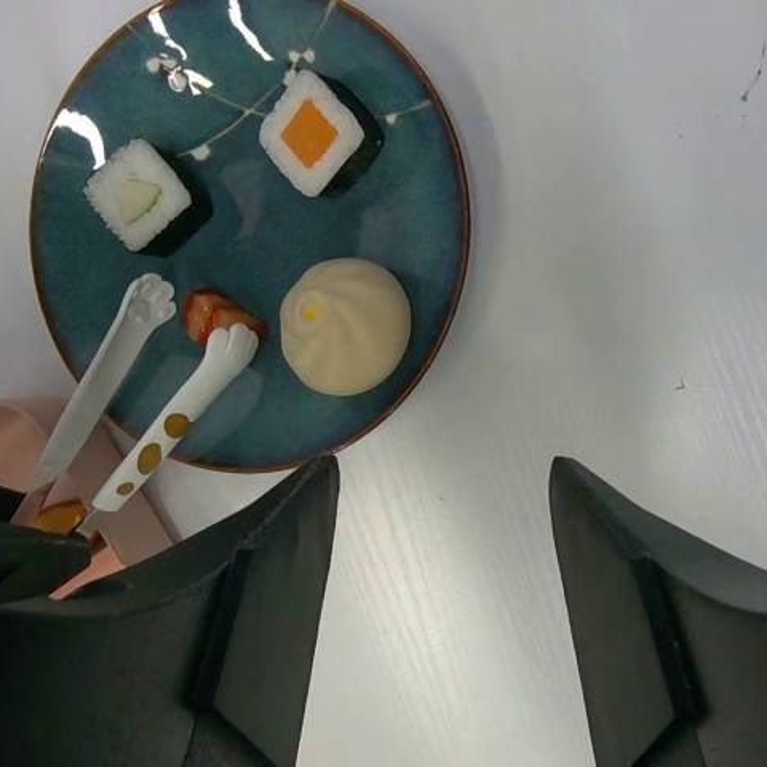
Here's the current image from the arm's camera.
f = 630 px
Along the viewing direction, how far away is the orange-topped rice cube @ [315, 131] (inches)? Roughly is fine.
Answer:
10in
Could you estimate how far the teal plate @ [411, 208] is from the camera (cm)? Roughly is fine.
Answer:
27cm
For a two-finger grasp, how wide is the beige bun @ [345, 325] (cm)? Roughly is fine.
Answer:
5cm
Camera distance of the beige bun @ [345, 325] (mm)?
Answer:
246mm
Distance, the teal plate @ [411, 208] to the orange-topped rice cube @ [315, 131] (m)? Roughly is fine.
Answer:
0.05m
